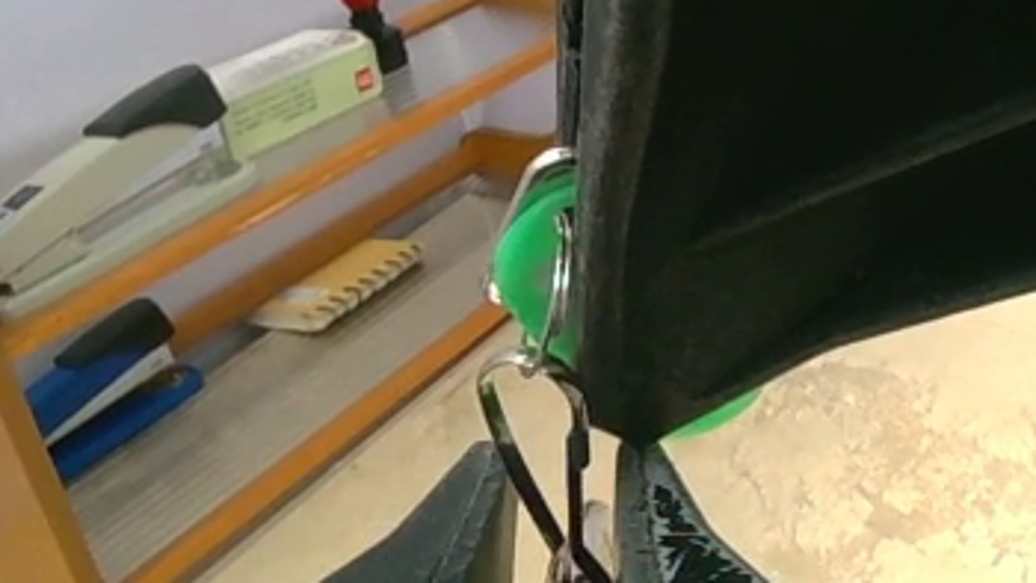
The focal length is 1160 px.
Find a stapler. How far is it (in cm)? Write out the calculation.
Location: (149, 167)
Edges: (74, 145), (135, 250)
Apparent span = sqrt((135 - 74)**2 + (250 - 145)**2) = 121 px
True span ~ 5.2 cm
Depth = focal length * true span / apparent span = 1160 * 5.2 / 121 = 49.9 cm
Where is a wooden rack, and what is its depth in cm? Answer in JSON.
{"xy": [84, 560], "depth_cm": 47.8}
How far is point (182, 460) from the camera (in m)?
0.63
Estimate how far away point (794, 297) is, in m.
0.12
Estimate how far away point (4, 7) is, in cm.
60.4
